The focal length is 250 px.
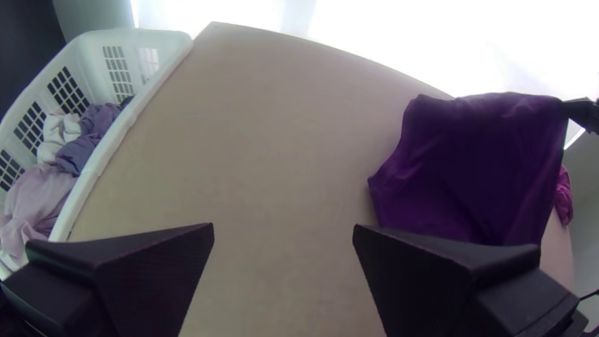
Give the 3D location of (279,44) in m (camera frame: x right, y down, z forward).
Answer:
(-0.037, -0.254, 0.469)

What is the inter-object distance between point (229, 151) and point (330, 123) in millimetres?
161

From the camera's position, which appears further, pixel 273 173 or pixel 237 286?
pixel 273 173

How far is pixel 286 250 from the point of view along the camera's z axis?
268 millimetres

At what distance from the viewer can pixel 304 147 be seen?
1.136 feet

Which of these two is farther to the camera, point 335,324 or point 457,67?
point 457,67

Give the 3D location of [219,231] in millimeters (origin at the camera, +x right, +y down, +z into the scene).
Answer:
(-88, 70, 262)

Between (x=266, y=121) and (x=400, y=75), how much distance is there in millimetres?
354

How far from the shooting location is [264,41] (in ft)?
1.531

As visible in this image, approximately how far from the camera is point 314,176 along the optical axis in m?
0.325

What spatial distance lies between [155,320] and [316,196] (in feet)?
0.860

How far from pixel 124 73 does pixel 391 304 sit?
0.704m

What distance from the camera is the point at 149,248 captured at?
59 millimetres

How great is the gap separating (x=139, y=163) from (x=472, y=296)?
34.4 centimetres

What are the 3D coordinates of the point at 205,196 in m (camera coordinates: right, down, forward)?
(-0.111, 0.033, 0.279)

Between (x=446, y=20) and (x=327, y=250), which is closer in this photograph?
(x=327, y=250)

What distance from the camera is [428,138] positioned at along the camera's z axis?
0.308 m

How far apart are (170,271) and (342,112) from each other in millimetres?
371

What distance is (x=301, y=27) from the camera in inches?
25.81

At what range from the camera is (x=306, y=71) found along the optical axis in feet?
1.435

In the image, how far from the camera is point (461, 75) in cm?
68.0

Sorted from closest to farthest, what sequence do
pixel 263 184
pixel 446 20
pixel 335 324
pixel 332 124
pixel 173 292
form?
pixel 173 292
pixel 335 324
pixel 263 184
pixel 332 124
pixel 446 20

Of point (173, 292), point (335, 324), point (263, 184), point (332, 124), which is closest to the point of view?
point (173, 292)
